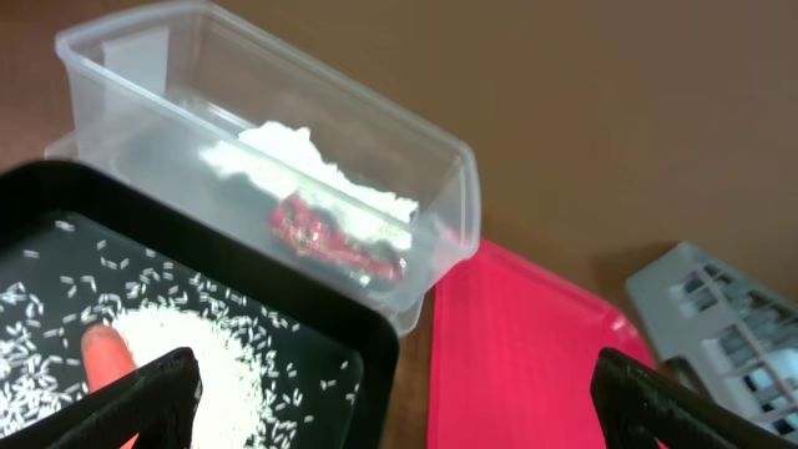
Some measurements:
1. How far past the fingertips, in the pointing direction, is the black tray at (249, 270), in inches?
Roughly 7.0 inches
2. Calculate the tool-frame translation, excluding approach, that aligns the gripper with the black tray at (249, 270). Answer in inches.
Left: 4.3 inches, down: 3.4 inches
